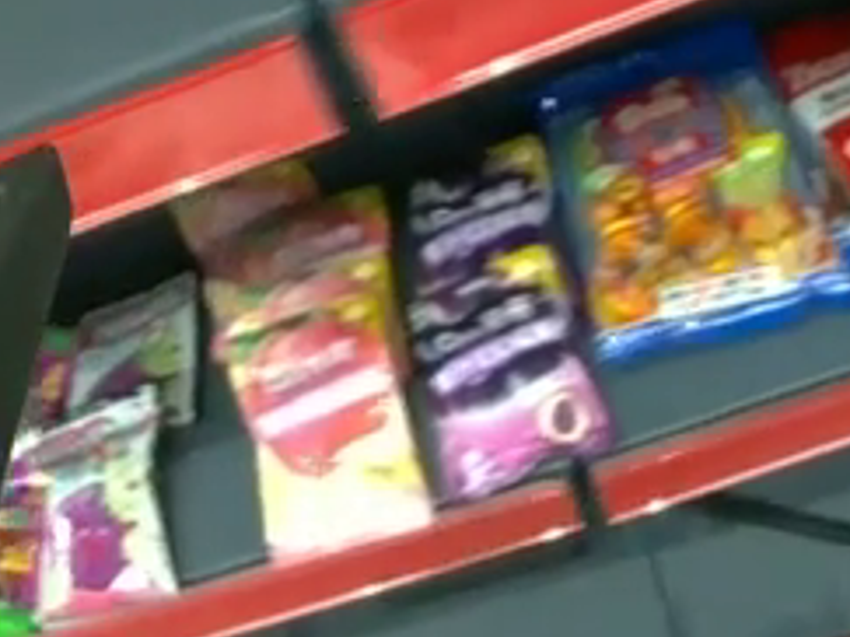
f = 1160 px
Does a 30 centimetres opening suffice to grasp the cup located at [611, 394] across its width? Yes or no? not found
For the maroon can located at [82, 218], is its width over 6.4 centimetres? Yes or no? no maroon can in this image
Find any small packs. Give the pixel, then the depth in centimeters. [505, 295], 79 centimetres
